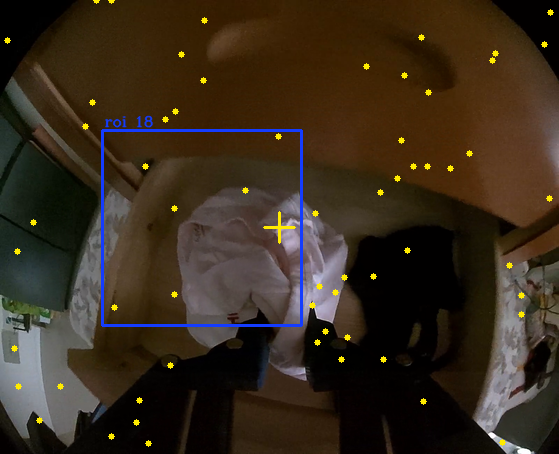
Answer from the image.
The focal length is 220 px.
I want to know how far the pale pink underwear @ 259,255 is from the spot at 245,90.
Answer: 8.3 cm
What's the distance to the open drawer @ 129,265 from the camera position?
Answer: 18.2 cm
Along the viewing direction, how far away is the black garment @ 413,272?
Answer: 17.3 cm
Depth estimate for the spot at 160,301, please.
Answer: 18.9 cm
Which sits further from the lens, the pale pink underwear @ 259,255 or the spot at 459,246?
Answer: The spot at 459,246
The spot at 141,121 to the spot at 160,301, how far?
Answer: 16.8 cm
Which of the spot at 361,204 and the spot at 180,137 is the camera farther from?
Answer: The spot at 361,204
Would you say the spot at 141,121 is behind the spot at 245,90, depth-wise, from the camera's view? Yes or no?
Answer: Yes
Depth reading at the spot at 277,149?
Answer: 11.3 cm
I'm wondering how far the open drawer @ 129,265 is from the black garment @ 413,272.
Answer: 28.2 cm
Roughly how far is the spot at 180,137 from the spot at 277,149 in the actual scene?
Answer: 6.5 cm
